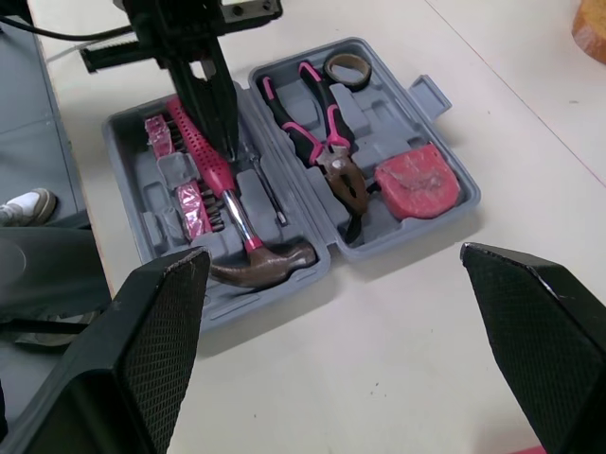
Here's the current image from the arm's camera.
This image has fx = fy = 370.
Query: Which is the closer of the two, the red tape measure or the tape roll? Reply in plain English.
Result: Of the tape roll and the red tape measure, the one nearer the lens is the red tape measure.
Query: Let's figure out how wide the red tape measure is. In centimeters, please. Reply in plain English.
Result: The span of the red tape measure from edge to edge is 5.8 centimeters.
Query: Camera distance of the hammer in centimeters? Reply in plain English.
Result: The estimated depth of the hammer from the camera is 25.5 centimeters.
